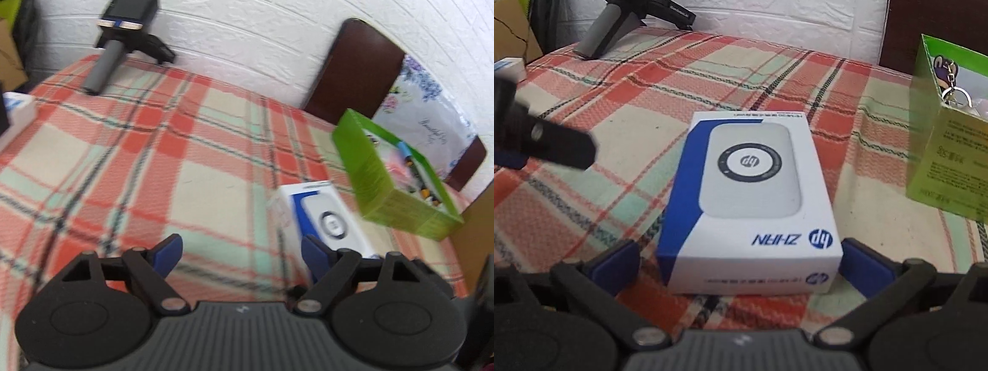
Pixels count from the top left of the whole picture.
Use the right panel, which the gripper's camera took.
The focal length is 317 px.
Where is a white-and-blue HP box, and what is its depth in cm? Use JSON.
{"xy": [749, 203], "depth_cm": 13.9}
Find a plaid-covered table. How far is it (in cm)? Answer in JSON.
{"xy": [632, 114], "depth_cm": 25.9}
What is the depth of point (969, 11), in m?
0.301
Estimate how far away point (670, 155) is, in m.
0.217
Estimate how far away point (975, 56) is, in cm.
26.2
